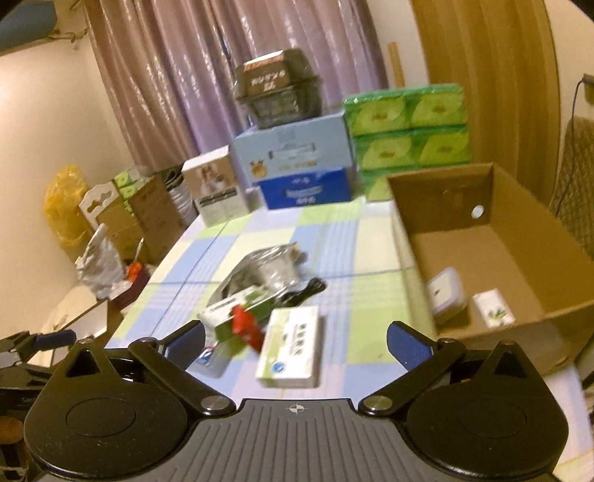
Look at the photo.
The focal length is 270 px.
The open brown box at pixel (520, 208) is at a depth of 318 mm.
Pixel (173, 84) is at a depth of 1398 mm.
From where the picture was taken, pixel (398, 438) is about 45 mm away.
